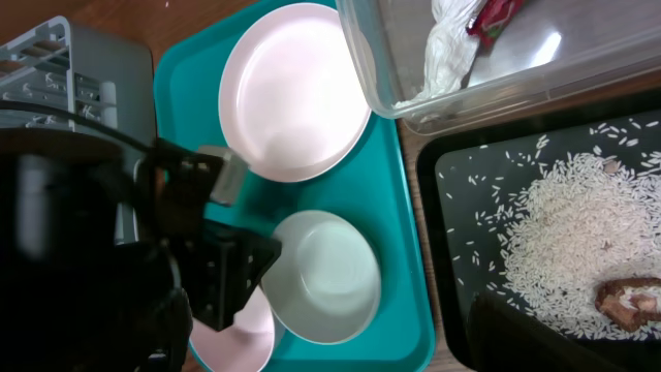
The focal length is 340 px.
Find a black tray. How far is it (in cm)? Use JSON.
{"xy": [632, 354], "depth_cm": 24.5}
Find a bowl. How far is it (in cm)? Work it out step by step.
Pixel: (322, 279)
Endpoints: (308, 340), (339, 217)
Size in the image = √((339 - 308)² + (340 - 217)²) = 127 px
True size ≈ 11.7 cm
Distance = focal length × true size / size in the image = 340 × 11.7 / 127 = 31.3 cm
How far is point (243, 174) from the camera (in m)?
0.271
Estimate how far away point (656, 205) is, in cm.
24.1
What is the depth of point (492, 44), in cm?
28.2
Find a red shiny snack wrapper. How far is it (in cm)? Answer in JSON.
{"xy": [494, 21], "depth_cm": 26.2}
